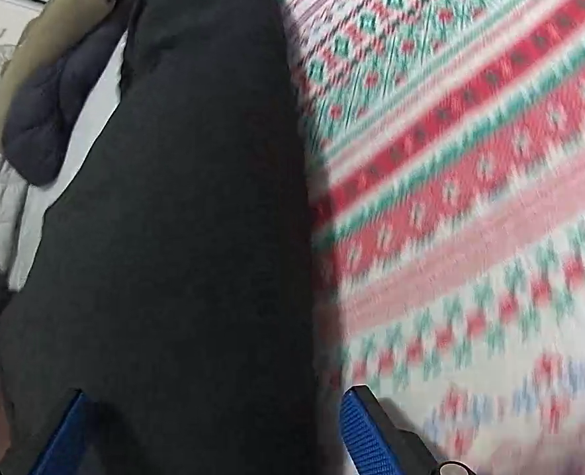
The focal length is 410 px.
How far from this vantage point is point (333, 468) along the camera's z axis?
4.57 inches

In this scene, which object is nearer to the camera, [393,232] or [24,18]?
[393,232]

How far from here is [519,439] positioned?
3.13 inches

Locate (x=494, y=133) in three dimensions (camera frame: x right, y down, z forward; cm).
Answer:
(6.3, -3.3, 11.3)

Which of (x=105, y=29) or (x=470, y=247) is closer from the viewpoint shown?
(x=470, y=247)

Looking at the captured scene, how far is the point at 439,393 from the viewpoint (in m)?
0.102

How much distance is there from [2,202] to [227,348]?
3.367 feet

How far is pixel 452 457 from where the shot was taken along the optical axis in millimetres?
91

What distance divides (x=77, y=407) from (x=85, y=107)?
28.09 inches

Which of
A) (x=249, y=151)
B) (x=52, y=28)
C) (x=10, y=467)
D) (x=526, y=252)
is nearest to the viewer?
(x=10, y=467)

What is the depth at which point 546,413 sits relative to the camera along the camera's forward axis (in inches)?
3.05

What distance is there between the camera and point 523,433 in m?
0.080

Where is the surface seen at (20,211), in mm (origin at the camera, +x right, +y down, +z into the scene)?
(-682, -83, 875)

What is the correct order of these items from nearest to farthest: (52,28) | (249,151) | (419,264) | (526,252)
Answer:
1. (526,252)
2. (419,264)
3. (249,151)
4. (52,28)

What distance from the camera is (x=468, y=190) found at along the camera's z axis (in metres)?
0.116

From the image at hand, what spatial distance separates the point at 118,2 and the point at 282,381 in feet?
2.316

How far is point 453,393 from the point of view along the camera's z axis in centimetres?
9.9

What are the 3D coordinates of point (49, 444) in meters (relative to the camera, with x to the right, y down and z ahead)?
(-0.055, 0.048, 0.074)

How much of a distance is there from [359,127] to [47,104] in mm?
719

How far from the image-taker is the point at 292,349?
12.2 cm

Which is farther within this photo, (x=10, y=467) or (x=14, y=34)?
(x=14, y=34)

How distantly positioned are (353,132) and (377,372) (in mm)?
90
